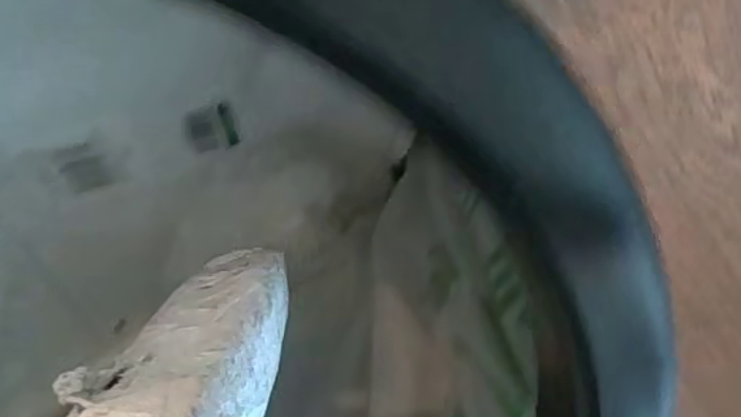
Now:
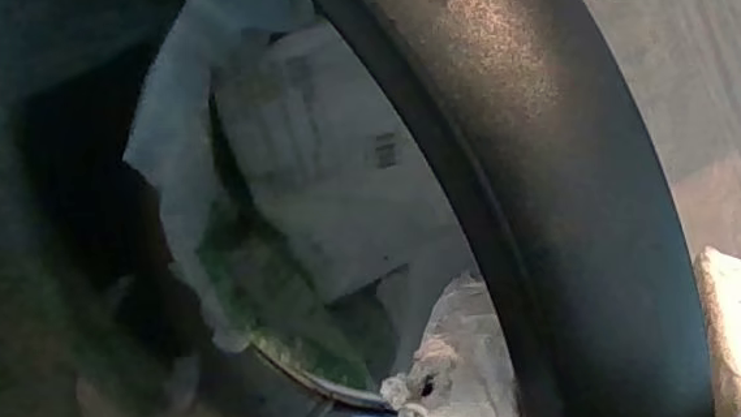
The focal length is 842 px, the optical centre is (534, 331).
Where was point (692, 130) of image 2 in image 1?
out of view
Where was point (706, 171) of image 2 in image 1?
out of view
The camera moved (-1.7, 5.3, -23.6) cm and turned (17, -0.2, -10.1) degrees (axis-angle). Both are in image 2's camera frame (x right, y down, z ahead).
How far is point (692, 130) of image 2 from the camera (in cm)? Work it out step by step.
Same point in image 1: out of view, so can't triangulate
Estimated depth ≈ 70.2 cm
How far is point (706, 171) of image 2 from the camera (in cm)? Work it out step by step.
Same point in image 1: out of view, so can't triangulate
Estimated depth ≈ 71.5 cm
